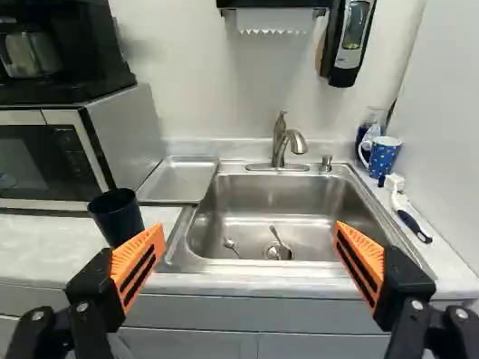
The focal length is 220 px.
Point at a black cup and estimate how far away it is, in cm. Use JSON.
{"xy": [125, 220], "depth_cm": 43.7}
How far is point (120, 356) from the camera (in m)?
0.698
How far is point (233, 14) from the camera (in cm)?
58.7
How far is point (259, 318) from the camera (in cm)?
51.4
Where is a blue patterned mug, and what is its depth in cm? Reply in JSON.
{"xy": [385, 147], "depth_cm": 73.2}
